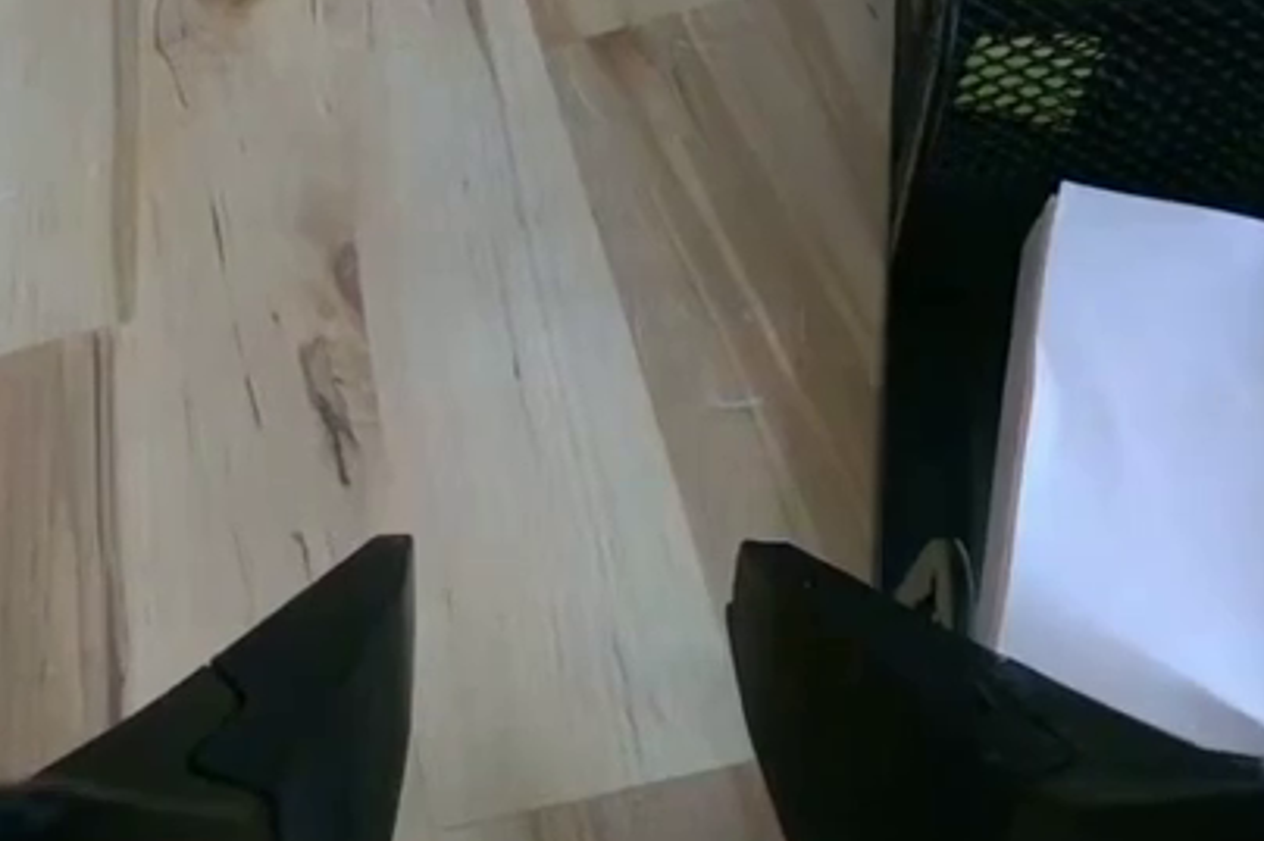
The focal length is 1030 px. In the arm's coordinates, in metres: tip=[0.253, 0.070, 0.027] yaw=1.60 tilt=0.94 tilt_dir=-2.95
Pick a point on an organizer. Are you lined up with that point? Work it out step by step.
Organizer: pixel (1196, 51)
Going straight down, the gripper lands at: (624, 689)
Error right in the picture ≈ 0.083 m
Error up in the picture ≈ 0.067 m
Picture right, in the arm's axes = (cos(yaw), sin(yaw)) = (cos(1.60), sin(1.60)) = (-0.029, 1.000)
Picture up, in the arm's axes = (-sin(yaw), cos(yaw)) = (-1.000, -0.029)
Move = error right × picture right + error up × picture up = 0.083 × (-0.029, 1.000) + 0.067 × (-1.000, -0.029) = (-0.069, 0.081) m
New position = tip + move = (0.253, 0.070) + (-0.069, 0.081) = (0.184, 0.151) m
Length of the move = √((-0.069)² + 0.081²) = 0.106 m
Lined up (within 0.02 m)? 0.106 ≥ 0.02, so no
